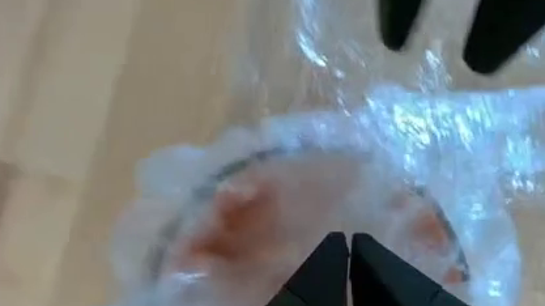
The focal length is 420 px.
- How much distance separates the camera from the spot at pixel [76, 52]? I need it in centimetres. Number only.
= 19.7
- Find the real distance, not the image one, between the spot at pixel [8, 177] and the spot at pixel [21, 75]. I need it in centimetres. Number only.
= 4.4
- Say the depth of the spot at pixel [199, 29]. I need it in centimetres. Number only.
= 19.6
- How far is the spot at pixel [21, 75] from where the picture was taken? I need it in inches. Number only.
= 7.8
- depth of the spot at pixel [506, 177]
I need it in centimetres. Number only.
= 18.6
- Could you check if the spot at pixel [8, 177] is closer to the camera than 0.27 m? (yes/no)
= yes
